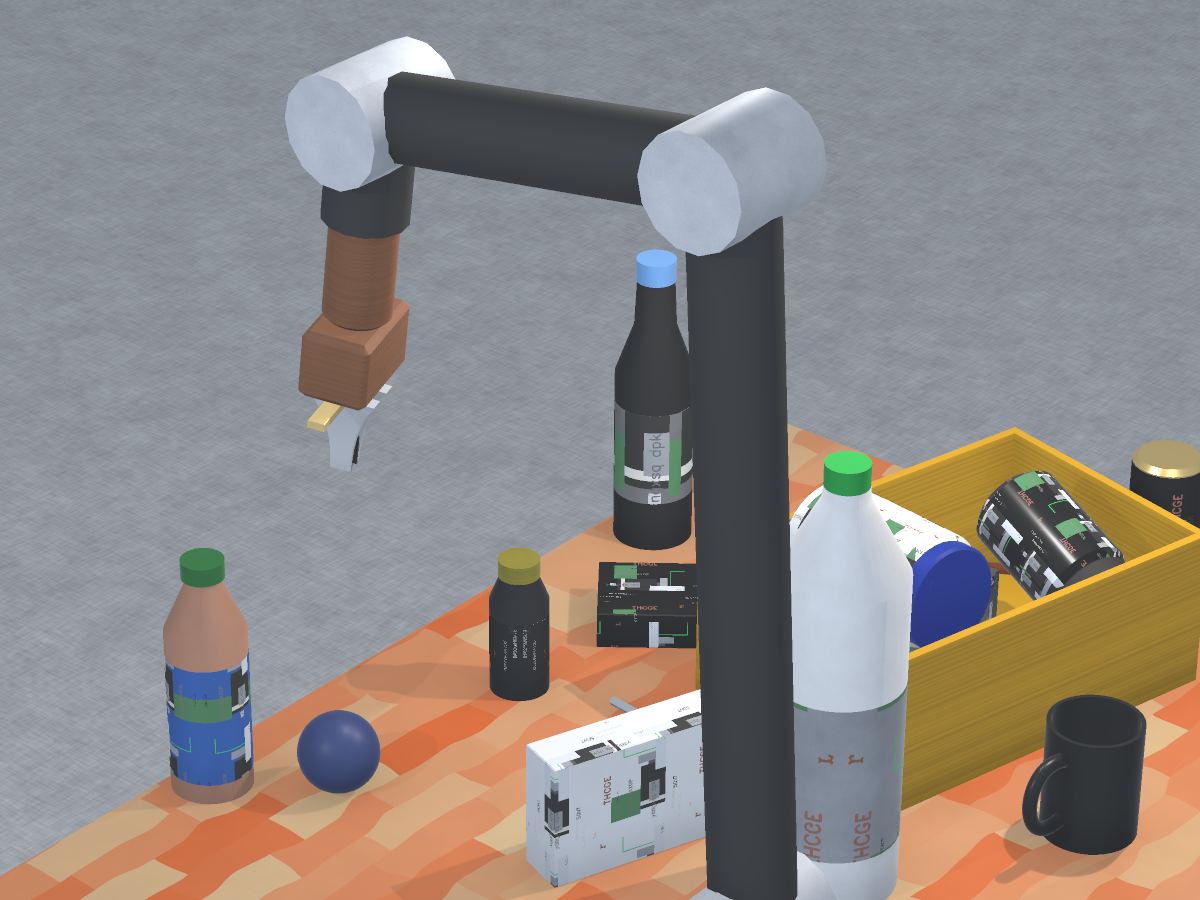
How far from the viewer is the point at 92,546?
14.018 feet

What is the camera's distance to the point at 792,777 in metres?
2.271

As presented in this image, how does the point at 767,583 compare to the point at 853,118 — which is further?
the point at 853,118

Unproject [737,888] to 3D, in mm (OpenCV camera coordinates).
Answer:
(82, 261, 2288)

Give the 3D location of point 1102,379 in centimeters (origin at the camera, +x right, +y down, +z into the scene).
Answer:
(60.7, -8.5, 464.6)

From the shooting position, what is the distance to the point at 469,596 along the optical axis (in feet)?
13.723

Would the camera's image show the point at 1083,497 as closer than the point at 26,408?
Yes

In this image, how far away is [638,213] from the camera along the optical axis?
16.583ft

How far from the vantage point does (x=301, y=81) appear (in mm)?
2257

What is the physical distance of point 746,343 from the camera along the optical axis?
212.9 cm

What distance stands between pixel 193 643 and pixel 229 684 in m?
0.041

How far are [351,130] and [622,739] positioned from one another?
19.26 inches

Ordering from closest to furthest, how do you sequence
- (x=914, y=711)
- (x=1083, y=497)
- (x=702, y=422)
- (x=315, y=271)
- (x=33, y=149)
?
(x=702, y=422)
(x=914, y=711)
(x=1083, y=497)
(x=315, y=271)
(x=33, y=149)

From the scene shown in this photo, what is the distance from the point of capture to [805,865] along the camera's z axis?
7.639 feet

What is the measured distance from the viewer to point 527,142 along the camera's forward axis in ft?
7.126

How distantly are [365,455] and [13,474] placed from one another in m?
0.405

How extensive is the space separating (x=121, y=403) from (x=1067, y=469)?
199.6 cm
